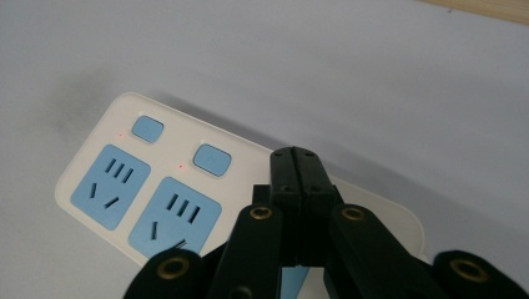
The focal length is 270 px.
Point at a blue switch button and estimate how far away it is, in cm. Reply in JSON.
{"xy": [212, 158], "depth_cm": 12.4}
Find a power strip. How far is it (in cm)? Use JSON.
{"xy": [162, 173], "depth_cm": 12.7}
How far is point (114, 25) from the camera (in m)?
0.216
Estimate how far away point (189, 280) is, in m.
0.052
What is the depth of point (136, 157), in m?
0.133
